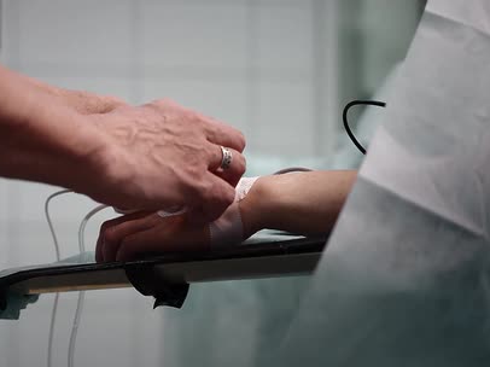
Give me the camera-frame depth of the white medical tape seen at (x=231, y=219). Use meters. 0.874
